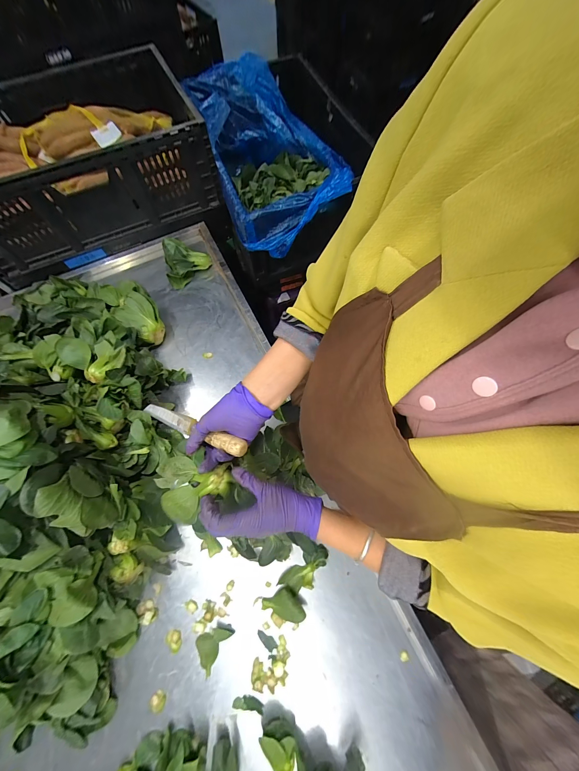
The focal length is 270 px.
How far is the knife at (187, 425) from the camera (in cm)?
42.0
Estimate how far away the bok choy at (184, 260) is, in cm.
69.7
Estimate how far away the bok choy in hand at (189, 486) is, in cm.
38.4
